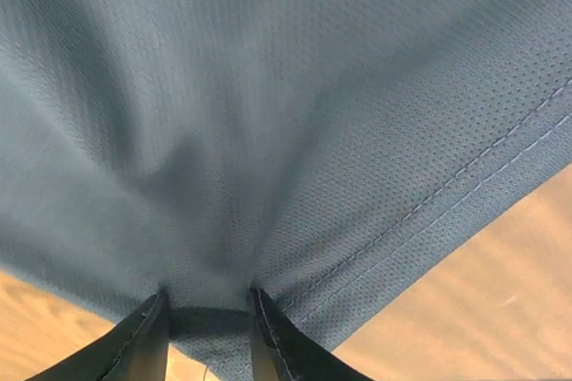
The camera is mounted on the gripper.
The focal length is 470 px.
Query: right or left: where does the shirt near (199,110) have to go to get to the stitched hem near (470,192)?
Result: Right.
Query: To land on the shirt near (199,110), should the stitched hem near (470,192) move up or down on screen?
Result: Up.
